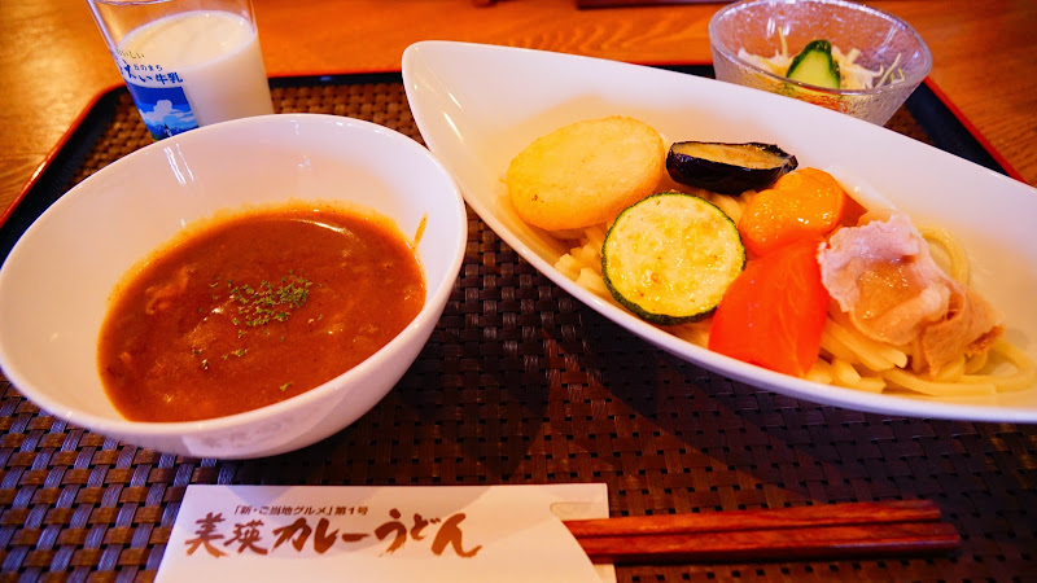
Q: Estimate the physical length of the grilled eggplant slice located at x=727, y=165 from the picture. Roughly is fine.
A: ~55 millimeters
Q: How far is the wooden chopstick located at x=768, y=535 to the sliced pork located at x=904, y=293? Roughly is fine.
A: ~104 millimeters
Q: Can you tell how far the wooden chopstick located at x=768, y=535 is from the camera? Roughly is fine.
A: ~233 millimeters
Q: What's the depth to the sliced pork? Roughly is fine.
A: ~266 millimeters
